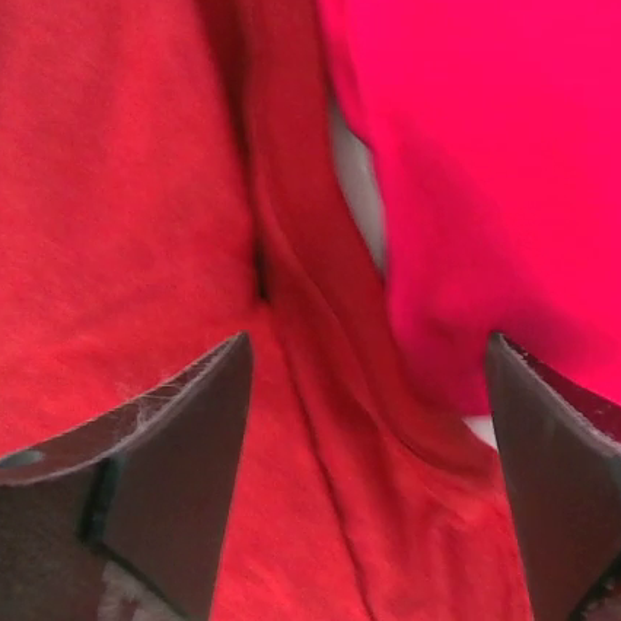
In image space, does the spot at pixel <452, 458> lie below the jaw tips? Yes.
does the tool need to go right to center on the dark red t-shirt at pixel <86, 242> No.
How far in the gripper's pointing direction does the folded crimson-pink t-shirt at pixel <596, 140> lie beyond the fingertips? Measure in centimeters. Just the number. 4.2
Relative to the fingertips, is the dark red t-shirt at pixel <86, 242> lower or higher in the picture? Higher.
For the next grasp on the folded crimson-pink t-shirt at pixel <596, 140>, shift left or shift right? right
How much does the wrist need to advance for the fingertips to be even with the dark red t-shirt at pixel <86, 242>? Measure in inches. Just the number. 1.5
